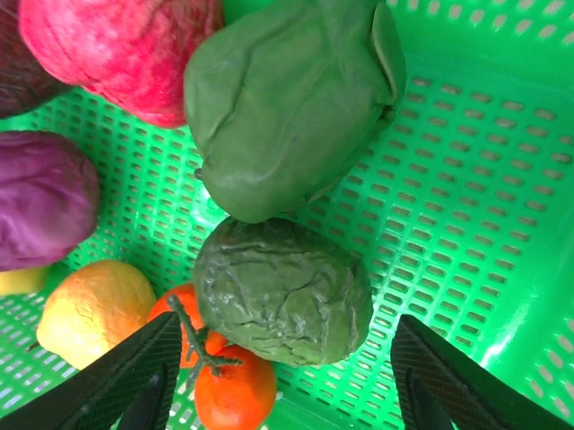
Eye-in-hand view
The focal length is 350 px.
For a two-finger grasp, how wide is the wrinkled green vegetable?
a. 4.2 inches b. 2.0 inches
b
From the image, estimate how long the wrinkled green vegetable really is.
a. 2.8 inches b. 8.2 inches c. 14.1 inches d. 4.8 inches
a
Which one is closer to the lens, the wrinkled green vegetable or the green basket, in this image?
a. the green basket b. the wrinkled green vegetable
b
